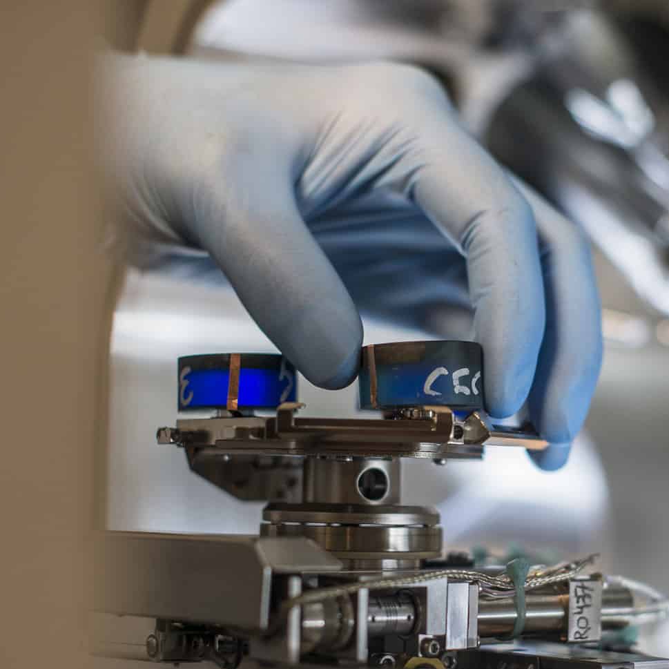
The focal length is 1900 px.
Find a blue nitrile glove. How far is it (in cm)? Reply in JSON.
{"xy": [357, 220], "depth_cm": 54.9}
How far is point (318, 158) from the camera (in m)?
0.521
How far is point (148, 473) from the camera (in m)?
0.593
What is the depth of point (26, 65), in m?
0.382
